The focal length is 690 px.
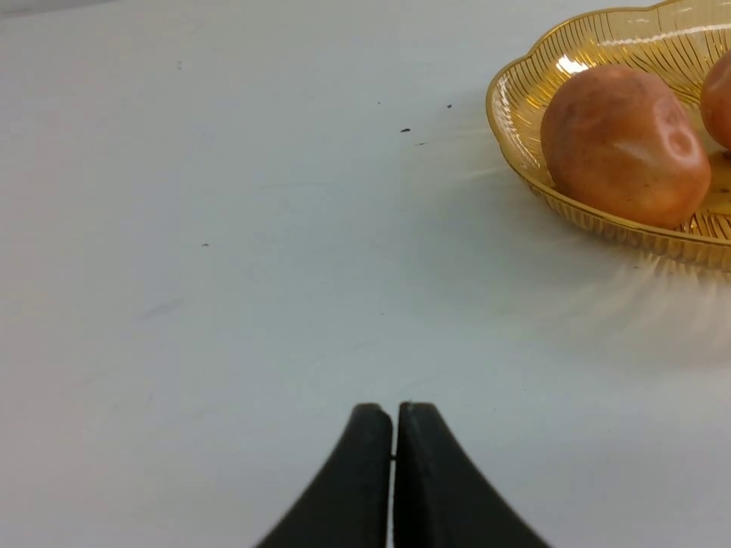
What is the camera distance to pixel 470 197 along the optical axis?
366 millimetres

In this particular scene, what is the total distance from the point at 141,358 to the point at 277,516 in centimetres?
10.7

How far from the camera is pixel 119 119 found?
492 millimetres

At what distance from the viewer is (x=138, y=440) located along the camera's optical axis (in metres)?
0.272

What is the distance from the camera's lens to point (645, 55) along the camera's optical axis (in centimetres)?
40.9

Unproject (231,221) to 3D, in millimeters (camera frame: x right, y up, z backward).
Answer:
(-73, 29, -378)

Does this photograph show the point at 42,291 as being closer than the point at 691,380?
No

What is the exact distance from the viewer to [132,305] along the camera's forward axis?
0.336 m

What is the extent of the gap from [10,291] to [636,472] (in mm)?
307

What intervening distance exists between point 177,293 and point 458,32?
321 mm

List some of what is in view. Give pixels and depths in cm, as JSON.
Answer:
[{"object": "amber plate", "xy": [521, 164], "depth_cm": 32.6}]

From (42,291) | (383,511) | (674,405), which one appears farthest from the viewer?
(42,291)

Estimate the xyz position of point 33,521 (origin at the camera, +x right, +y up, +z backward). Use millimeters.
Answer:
(-120, -90, -251)

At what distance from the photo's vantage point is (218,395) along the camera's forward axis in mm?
284

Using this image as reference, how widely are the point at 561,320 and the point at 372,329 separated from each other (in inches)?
3.17

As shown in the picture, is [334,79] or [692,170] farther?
[334,79]

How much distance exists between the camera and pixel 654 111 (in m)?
0.286

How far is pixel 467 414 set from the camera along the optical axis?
259mm
